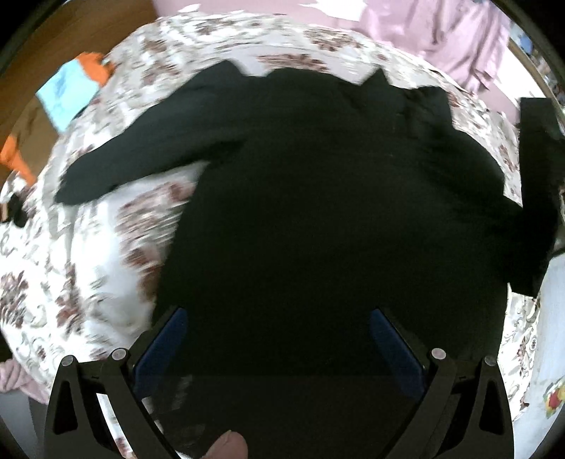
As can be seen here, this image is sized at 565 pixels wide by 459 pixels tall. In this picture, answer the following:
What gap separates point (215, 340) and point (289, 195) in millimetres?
156

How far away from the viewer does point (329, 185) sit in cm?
22.2

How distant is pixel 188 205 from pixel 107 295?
0.143 m

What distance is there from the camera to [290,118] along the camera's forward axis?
9.25 inches

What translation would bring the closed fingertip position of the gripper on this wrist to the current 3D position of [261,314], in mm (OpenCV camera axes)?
(-15, 26, 56)

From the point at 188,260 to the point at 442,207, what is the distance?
1.052 feet

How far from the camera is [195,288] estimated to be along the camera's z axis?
18.7cm

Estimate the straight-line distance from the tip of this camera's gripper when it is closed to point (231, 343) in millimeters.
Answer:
83

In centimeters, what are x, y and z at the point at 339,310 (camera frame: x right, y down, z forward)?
(5.6, 6.1, 19.1)

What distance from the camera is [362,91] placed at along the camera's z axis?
0.964ft

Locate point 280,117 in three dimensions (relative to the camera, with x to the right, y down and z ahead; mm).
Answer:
(1, -157, 233)

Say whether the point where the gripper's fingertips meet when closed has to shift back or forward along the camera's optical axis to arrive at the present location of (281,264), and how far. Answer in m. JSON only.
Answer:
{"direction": "forward", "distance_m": 0.068}

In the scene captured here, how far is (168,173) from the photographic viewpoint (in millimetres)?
218

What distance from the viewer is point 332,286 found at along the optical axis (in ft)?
0.647

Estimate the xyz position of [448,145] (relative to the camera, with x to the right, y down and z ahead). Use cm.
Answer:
(30.1, -17.9, 26.8)

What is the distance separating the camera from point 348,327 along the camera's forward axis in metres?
0.187

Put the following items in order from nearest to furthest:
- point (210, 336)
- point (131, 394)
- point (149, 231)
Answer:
point (131, 394) < point (210, 336) < point (149, 231)

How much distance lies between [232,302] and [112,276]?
145 mm

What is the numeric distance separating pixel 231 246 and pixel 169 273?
0.223 feet

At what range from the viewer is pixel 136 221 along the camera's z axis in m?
0.199

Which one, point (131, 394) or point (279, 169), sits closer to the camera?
point (131, 394)

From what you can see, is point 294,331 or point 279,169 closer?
point 294,331

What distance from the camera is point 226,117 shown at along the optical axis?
0.719ft

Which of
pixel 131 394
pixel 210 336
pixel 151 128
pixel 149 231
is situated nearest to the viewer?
pixel 131 394

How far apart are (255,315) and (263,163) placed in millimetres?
151

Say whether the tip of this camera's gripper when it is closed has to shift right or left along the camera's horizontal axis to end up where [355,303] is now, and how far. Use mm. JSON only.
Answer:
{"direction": "right", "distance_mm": 73}

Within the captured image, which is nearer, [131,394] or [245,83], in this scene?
[131,394]
